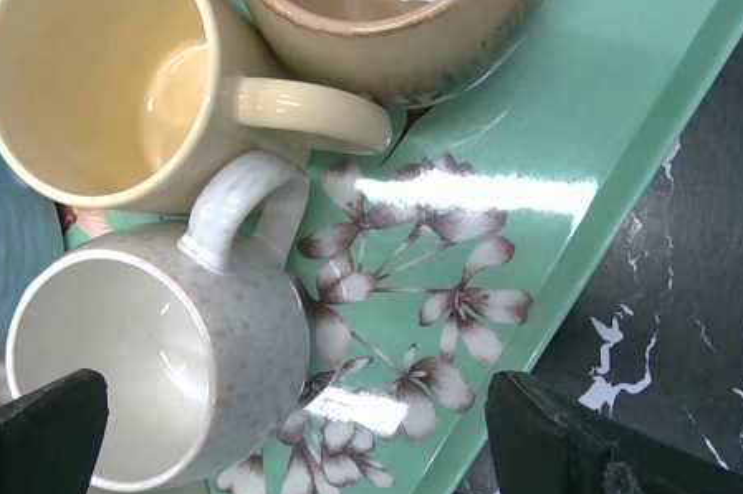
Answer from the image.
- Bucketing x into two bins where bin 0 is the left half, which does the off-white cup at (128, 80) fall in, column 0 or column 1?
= column 0
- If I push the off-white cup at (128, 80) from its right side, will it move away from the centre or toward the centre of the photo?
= away from the centre
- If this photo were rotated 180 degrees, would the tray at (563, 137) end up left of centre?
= yes
